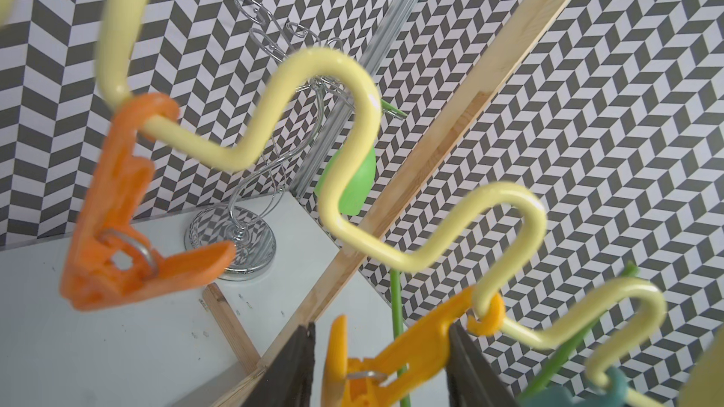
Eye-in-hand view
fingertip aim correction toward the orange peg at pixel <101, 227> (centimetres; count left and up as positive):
8.0, 3.4
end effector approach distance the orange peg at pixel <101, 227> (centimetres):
0.8
